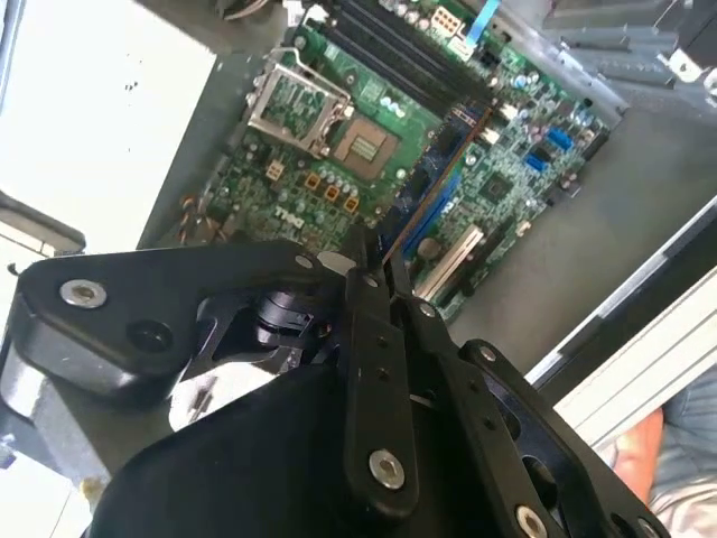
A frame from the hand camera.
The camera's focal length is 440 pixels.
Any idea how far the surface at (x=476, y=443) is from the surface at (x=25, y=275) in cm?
7.7 cm.
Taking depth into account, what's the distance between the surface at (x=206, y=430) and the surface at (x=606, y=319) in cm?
24.5 cm.
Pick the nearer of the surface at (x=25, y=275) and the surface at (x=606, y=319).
The surface at (x=25, y=275).
